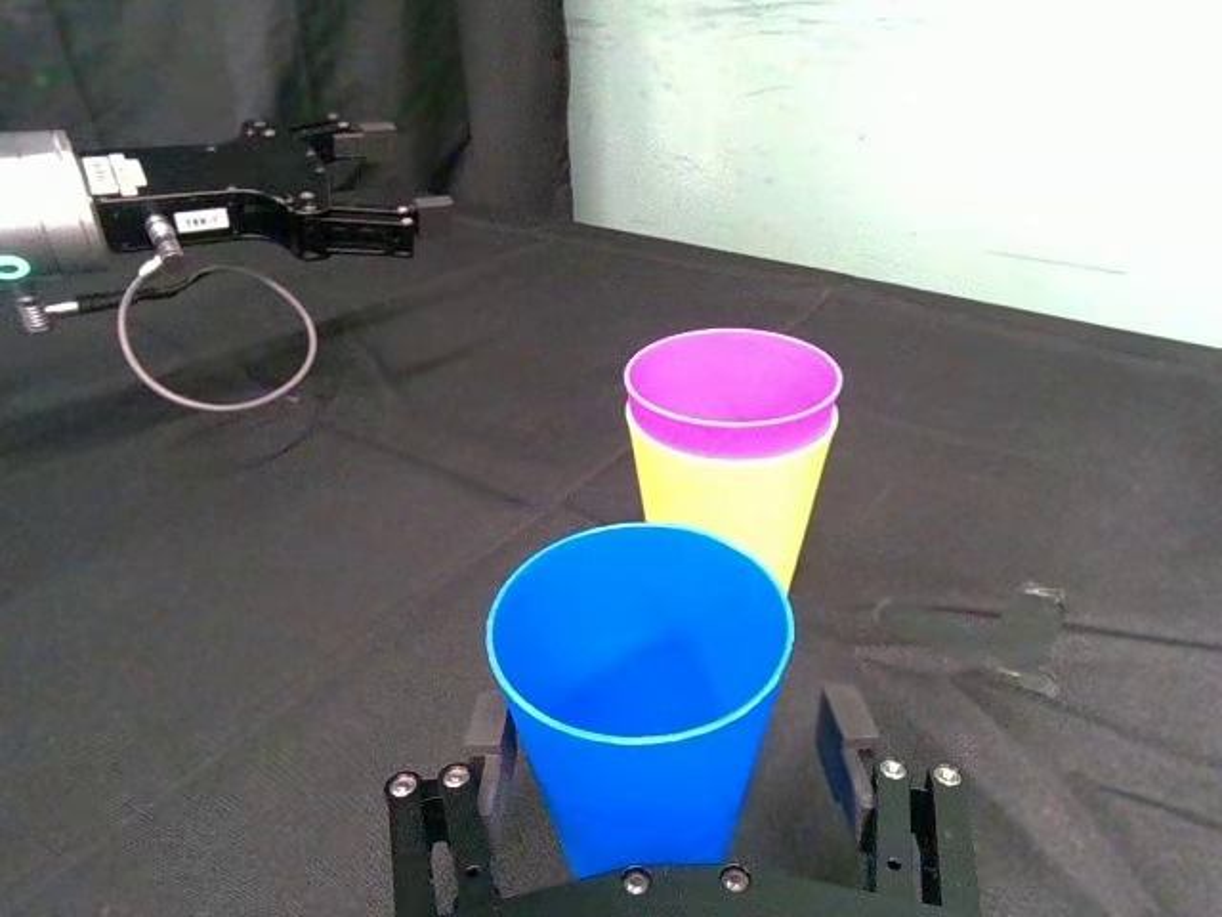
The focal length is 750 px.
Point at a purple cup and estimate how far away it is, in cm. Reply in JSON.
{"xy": [730, 390], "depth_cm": 25.7}
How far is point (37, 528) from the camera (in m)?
0.329
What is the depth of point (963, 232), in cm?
73.8
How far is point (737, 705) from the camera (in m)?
0.188
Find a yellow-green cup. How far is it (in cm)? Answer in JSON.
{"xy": [726, 507], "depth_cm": 21.5}
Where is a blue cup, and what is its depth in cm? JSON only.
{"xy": [640, 700], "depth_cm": 21.2}
